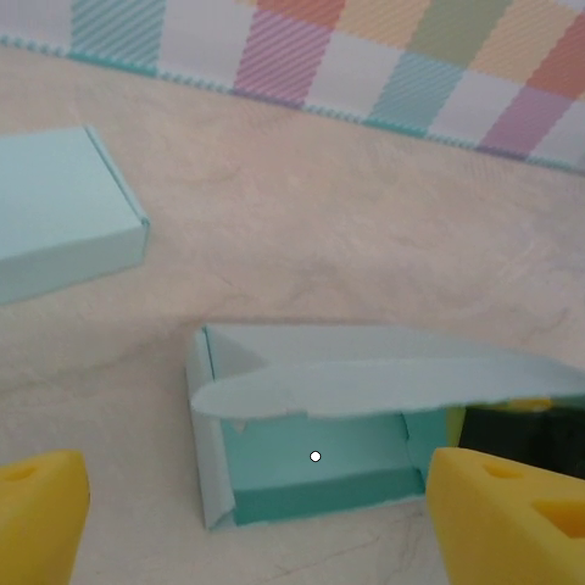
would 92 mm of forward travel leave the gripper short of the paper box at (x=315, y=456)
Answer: Yes
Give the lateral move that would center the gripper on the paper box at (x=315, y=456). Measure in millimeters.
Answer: Right by 37 mm
